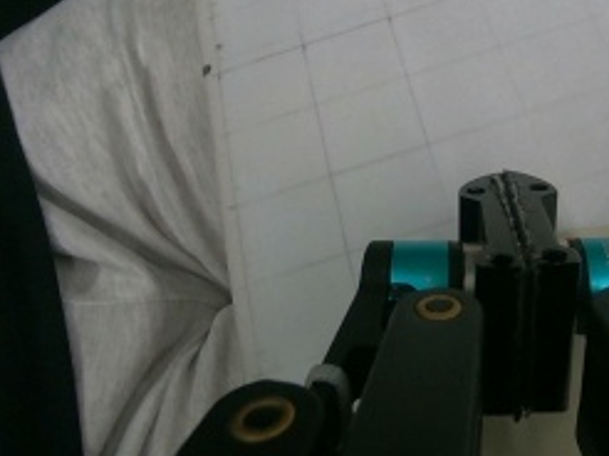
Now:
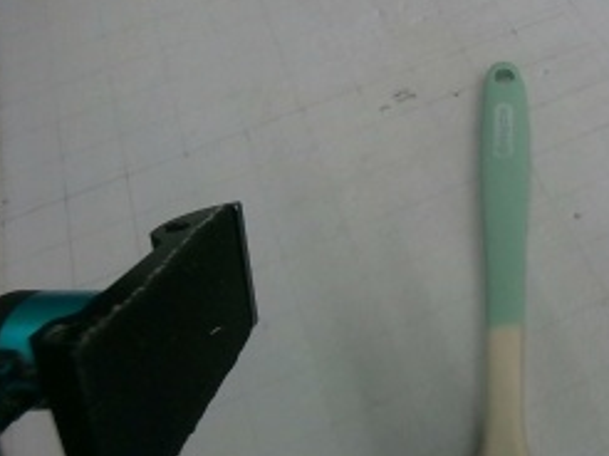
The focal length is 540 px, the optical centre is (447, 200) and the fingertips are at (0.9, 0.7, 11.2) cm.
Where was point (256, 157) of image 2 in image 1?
out of view
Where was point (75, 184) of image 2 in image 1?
[315, 27]
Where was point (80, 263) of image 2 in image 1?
[333, 135]
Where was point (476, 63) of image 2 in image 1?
out of view
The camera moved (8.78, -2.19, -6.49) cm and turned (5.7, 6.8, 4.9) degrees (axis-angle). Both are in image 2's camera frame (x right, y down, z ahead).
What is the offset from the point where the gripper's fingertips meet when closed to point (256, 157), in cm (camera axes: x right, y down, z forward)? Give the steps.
In image 1: out of view, so can't triangulate
Estimated depth ≈ 20.5 cm
Right of the camera = (x - centre x) · depth / focal length = (256 - 447) · 20.5 / 540 = -7.3 cm
Down from the camera = (y - centre y) · depth / focal length = (157 - 200) · 20.5 / 540 = -1.6 cm
Offset = (right, down, depth) - fingertips = (-7.3, -1.6, 20.5) - (0.9, 0.7, 11.2) = (-8.2, -2.3, 9.3) cm
Between the fingers? no
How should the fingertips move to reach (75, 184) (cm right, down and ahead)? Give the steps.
In image 1: (315, 27)
Lens distortion: small
Without the rotation = (315, 27) rotated by (-5.7, -6.8, -4.9) degrees = (237, 94)
Parallax in x = 237 - 75 = 162 px
Pixels from centre = 237 - 447 = -210 px
Depth = (focal length · move right - pixels from centre · move ahead) / parallax = (540 · 8.78 - (-210) · (-6.49)) / 162 = (4741.2 - 1362.9) / 162 = 3378.3 / 162 = 20.9 cm
Right of the camera = (x - centre x) · depth / focal length = (75 - 447) · 20.9 / 540 = -14.4 cm
Down from the camera = (y - centre y) · depth / focal length = (184 - 200) · 20.9 / 540 = -0.6 cm
Offset = (right, down, depth) - fingertips = (-14.4, -0.6, 20.9) - (0.9, 0.7, 11.2) = (-15.3, -1.3, 9.7) cm
Between the fingers? no
